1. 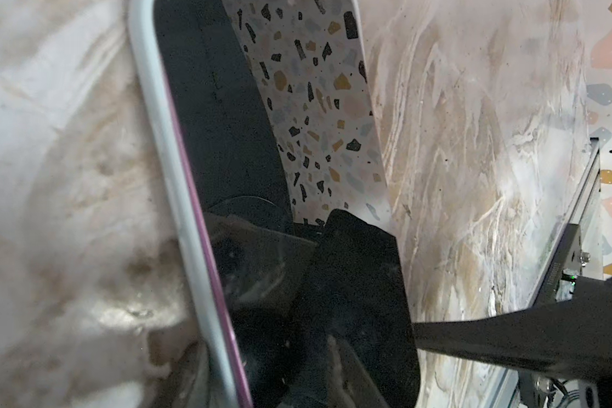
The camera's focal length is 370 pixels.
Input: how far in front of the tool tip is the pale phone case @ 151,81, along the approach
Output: Approx. 20 mm
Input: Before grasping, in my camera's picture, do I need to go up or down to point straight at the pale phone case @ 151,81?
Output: Up
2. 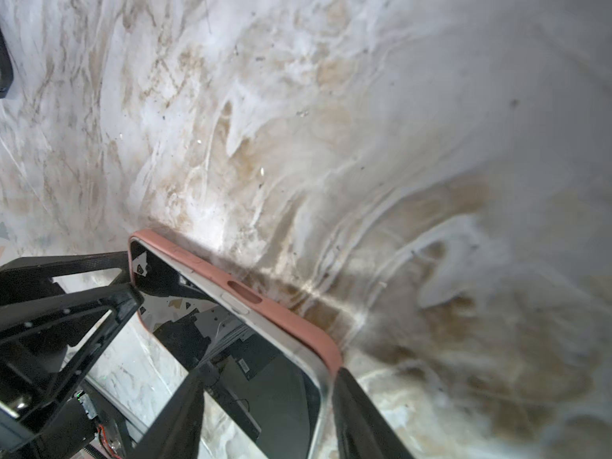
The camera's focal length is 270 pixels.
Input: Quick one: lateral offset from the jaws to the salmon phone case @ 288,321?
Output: Right by 9 mm
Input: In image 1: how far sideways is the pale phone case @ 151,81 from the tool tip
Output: Left by 25 mm
